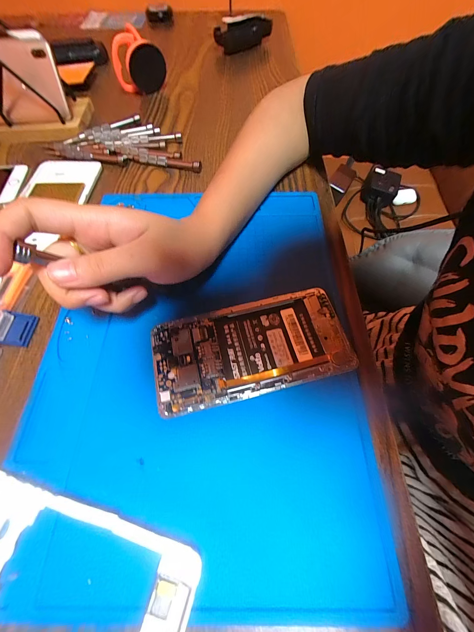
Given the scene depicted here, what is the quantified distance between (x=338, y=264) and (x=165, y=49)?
0.646m

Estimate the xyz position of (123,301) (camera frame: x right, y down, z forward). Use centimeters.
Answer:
(-7.6, -1.0, 17.5)

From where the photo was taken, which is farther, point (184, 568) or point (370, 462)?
point (370, 462)

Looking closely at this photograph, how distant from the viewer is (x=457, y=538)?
0.932 feet

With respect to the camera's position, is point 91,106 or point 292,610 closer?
point 292,610

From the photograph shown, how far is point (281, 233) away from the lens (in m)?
0.257

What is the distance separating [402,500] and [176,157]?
371 millimetres

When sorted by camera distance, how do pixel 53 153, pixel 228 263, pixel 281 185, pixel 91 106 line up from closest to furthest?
pixel 228 263 → pixel 281 185 → pixel 53 153 → pixel 91 106

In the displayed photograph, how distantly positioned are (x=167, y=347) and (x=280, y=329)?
85mm

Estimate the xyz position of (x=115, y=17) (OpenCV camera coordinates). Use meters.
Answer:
(-0.246, -0.605, 0.527)

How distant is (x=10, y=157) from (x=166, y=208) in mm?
231

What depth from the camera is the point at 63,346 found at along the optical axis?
0.644 ft

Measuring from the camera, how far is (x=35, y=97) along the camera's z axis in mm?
307

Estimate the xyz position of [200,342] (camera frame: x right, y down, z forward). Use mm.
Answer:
(-27, 19, 191)

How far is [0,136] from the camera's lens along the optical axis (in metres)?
0.332

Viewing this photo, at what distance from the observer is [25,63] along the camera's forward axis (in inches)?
11.85

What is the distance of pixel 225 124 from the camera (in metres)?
0.344

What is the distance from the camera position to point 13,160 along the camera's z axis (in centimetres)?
33.1

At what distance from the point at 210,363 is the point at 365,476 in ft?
0.391

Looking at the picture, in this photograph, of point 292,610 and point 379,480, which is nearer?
point 292,610

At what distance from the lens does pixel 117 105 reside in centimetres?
41.6

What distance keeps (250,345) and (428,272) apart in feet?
1.556

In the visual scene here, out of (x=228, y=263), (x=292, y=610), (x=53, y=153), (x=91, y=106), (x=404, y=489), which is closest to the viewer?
(x=292, y=610)
